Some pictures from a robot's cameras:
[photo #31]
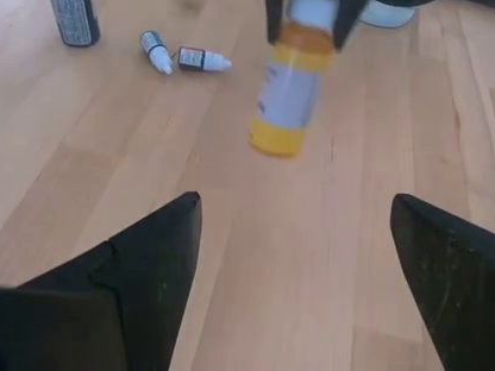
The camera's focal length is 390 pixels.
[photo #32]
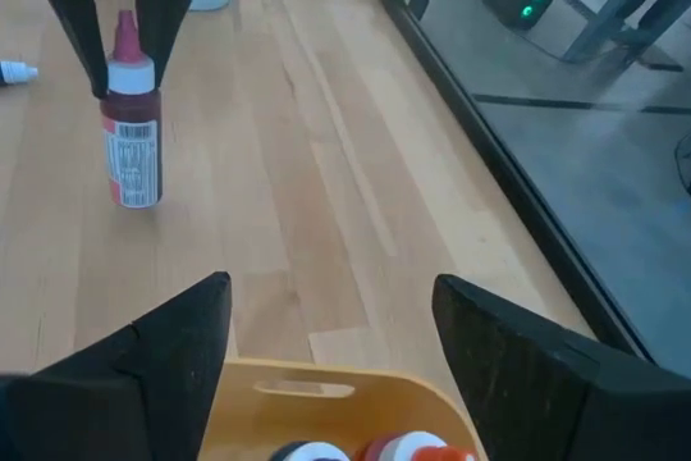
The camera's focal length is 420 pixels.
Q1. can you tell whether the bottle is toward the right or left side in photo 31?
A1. Left

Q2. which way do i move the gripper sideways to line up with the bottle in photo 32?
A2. Left

